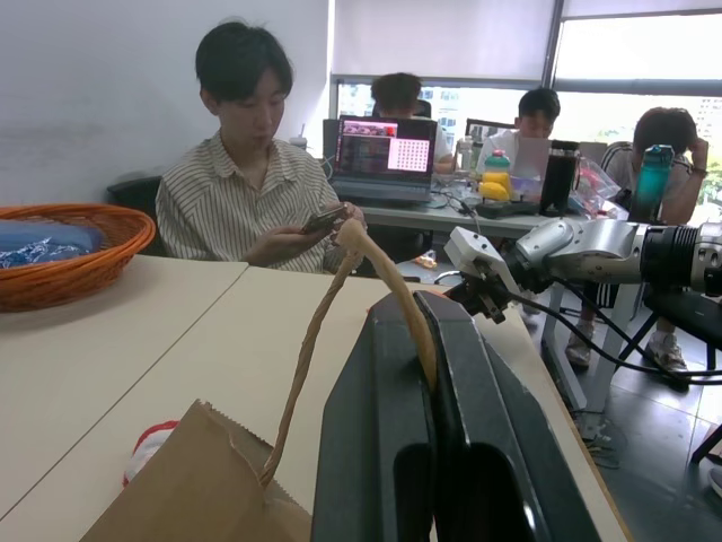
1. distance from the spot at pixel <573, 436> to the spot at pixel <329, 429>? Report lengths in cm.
39.4 cm.
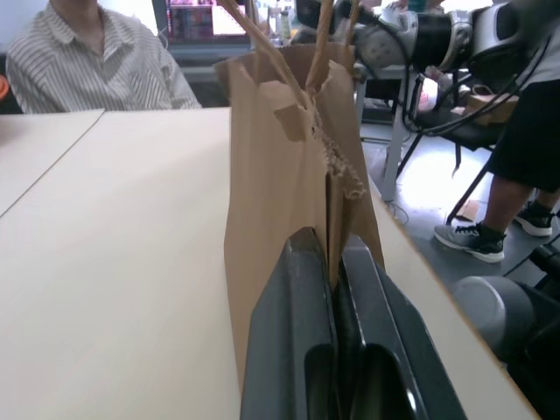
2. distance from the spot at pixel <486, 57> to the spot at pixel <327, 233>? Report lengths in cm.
38.2 cm.
